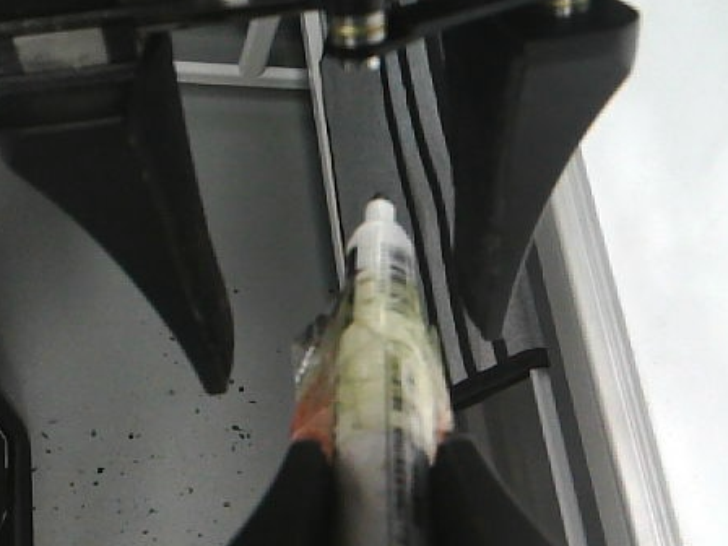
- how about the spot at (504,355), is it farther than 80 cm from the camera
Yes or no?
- no
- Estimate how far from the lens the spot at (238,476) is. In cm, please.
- 105.5 cm
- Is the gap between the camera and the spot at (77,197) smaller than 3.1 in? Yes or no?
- no
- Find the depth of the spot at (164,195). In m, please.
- 0.129 m
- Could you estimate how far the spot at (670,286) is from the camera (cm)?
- 32.7 cm
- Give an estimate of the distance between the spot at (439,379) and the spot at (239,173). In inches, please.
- 43.2 in
